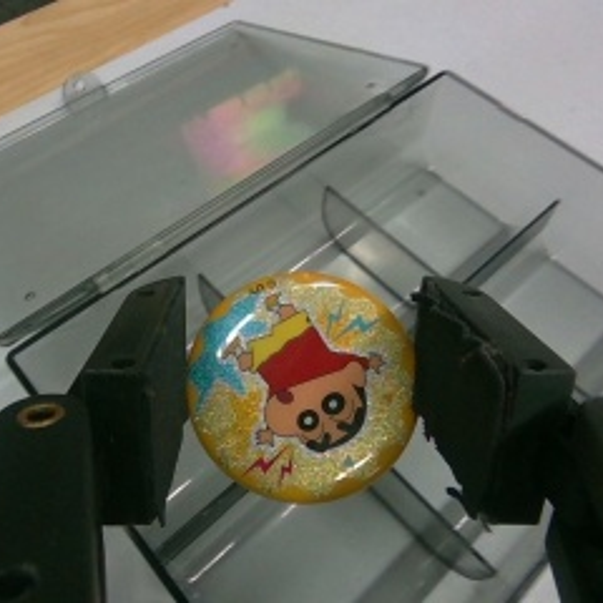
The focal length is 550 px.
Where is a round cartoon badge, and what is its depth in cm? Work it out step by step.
Position in the image: (300, 358)
Endpoints: (301, 272), (301, 501)
Size in the image = 501 - 272 = 229 px
Physical size ≈ 3.9 cm
Distance from the camera = focal length * physical size / size in the image = 550 * 3.9 / 229 = 9.4 cm
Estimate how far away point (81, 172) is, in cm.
23.5
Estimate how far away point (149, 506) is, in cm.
7.4
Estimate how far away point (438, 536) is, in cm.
16.1
